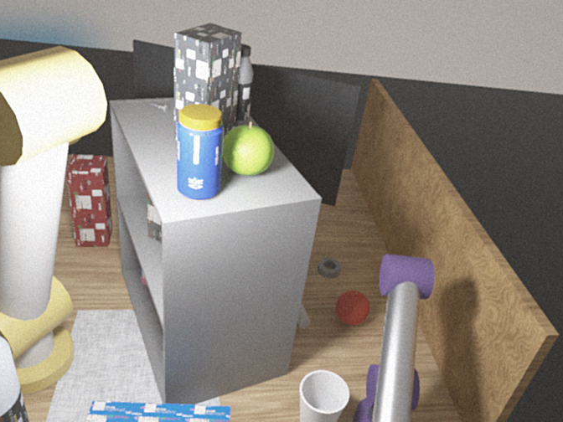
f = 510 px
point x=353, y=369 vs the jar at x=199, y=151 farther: Point x=353, y=369.
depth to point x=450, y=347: 1004 mm.
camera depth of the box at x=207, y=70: 767 mm.
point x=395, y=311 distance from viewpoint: 790 mm.
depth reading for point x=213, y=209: 710 mm.
